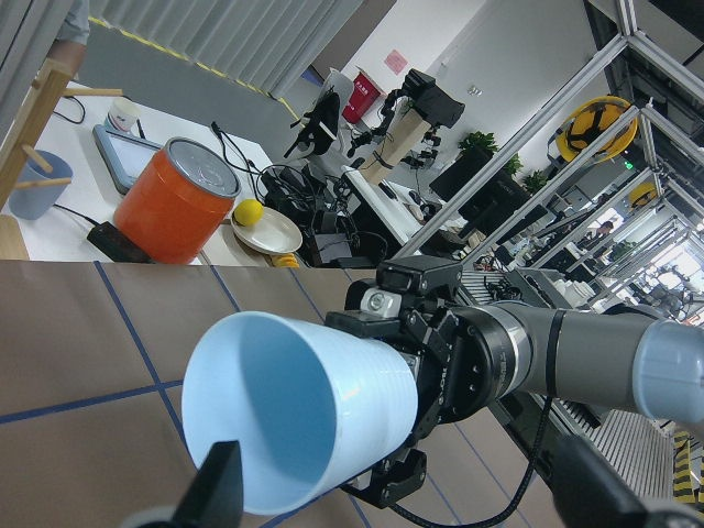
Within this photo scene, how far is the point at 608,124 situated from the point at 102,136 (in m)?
1.70

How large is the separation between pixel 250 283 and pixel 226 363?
0.86m

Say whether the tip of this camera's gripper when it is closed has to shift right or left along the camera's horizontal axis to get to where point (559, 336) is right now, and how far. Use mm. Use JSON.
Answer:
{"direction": "right", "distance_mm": 151}

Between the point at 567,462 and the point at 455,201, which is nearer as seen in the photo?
the point at 567,462

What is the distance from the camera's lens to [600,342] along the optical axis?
0.40 meters

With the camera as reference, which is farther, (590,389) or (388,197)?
(388,197)

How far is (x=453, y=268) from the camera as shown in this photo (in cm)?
29.6

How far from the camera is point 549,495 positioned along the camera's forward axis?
1.31 m

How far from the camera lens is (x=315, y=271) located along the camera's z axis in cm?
129.7

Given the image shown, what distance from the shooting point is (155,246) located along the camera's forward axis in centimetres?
99.2

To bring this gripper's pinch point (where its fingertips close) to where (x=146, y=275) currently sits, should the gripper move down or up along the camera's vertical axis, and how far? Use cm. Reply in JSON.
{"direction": "up", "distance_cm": 4.1}

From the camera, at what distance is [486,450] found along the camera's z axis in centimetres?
126.5

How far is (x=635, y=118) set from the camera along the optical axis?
1804 mm

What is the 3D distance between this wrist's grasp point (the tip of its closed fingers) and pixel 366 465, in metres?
0.06

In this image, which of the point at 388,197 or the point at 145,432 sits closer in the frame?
the point at 145,432

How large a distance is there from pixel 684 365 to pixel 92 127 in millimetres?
1251

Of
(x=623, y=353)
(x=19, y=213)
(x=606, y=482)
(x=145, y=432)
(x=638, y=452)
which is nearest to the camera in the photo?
(x=606, y=482)

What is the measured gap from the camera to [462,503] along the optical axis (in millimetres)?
1038

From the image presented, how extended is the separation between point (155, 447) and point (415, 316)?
53.7 centimetres

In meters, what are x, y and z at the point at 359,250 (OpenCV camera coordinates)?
(0.013, -0.050, 1.606)

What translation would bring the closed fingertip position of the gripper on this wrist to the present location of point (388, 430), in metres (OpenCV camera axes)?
(0.002, 0.013, 0.058)

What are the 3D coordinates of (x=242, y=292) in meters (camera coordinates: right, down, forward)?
(-0.227, 0.053, 1.027)

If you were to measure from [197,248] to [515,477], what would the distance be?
94.3 centimetres

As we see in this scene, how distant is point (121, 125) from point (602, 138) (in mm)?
1559

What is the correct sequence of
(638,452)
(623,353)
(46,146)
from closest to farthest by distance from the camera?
(623,353) → (46,146) → (638,452)

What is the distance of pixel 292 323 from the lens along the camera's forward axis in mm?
196

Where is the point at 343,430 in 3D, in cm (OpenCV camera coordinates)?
(-0.4, 5.8, 18.1)
